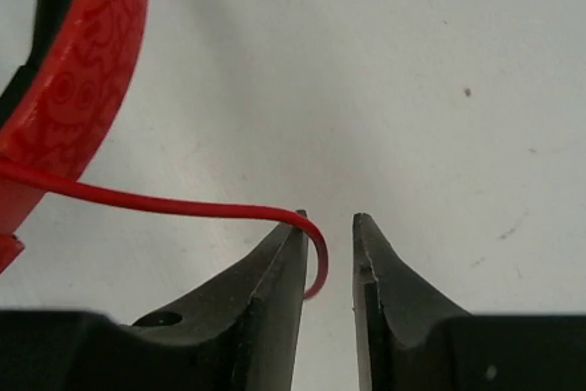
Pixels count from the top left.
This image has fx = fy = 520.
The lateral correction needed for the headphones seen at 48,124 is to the left.
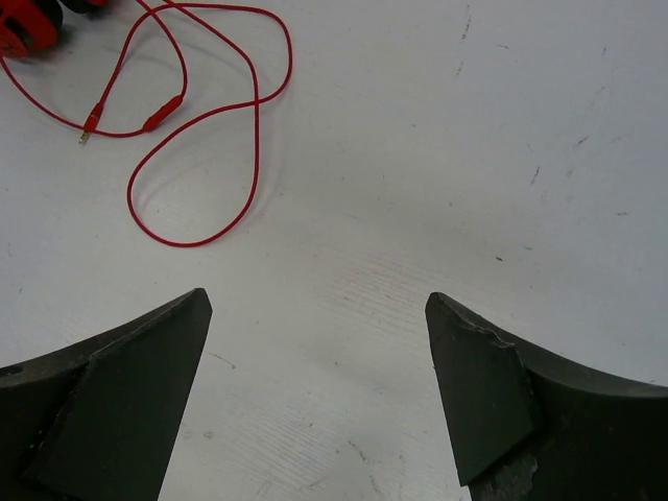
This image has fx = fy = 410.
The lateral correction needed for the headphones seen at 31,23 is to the left.
